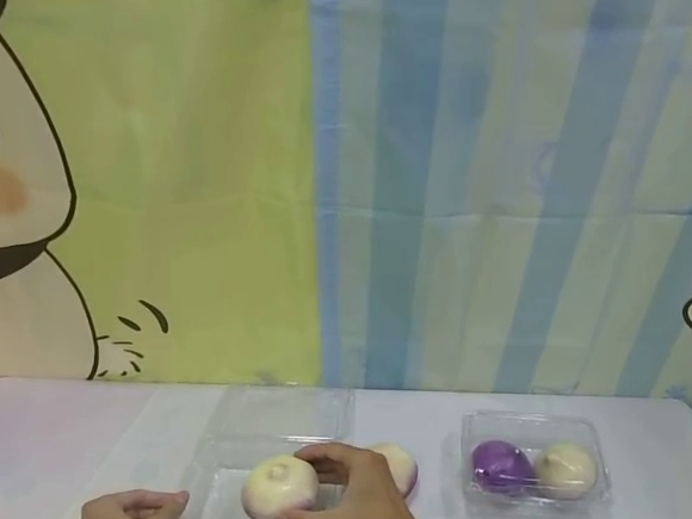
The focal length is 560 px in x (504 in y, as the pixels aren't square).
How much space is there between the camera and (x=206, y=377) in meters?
0.808

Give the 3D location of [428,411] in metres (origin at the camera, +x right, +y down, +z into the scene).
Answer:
(0.114, 0.235, 0.760)

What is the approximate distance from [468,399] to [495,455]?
15.0cm

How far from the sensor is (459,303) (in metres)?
0.682

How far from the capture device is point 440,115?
1.762ft

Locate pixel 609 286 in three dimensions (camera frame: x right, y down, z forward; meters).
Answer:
(0.334, 0.036, 0.672)

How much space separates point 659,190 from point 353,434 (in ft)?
1.649

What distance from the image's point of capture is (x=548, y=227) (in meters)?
0.615

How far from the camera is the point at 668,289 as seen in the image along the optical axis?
680 mm

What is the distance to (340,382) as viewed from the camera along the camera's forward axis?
789 millimetres

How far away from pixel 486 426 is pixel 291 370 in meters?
0.284

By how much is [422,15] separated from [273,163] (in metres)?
0.210

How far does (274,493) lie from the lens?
0.548 meters

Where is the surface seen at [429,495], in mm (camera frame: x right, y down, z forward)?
(101, 316, 652)

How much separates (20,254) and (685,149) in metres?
0.748

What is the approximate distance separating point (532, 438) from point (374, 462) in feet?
0.784

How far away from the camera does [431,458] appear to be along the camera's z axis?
0.691 m

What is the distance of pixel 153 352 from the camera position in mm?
766
